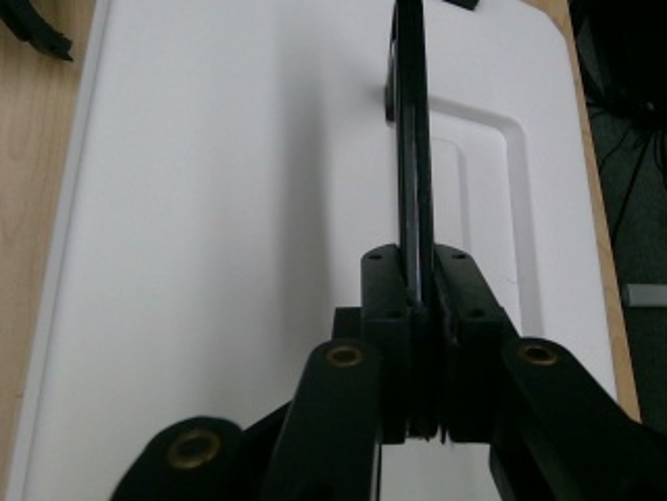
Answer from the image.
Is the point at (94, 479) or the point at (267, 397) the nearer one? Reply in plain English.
In this photo, of the point at (94, 479) and the point at (267, 397), the one closer to the camera is the point at (94, 479).

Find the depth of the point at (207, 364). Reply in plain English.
The distance from the camera to the point at (207, 364) is 20.4cm.

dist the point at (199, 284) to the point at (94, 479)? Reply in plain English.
distance from the point at (199, 284) to the point at (94, 479) is roughly 8.3cm

